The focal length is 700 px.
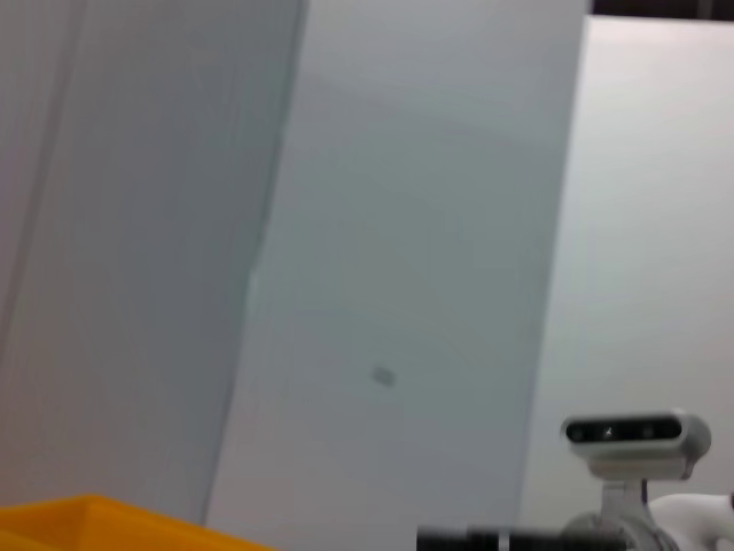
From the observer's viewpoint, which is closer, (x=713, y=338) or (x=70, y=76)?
(x=70, y=76)

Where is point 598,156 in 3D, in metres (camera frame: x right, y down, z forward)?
(0.813, -0.419, 2.399)

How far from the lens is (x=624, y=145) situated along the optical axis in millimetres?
2395

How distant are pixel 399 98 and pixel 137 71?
41.6cm

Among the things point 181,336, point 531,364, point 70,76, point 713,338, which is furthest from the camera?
point 713,338

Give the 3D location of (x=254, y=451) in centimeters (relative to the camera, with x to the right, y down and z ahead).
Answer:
(-14.1, 23.1, 93.8)

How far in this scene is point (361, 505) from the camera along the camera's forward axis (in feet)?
2.980

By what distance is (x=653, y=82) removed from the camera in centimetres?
203.3

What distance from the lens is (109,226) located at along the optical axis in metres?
0.669

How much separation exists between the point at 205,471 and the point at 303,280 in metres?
0.281

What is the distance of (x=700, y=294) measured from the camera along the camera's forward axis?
229.5 centimetres

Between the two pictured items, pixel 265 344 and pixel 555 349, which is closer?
pixel 265 344

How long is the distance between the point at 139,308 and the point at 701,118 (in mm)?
2112

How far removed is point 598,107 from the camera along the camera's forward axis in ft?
7.582

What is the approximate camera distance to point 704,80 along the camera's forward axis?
2096 mm

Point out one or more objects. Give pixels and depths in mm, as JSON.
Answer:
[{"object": "yellow bin", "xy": [93, 520], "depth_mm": 568}]

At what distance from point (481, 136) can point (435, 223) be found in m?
0.139

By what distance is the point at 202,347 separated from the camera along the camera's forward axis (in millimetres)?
865
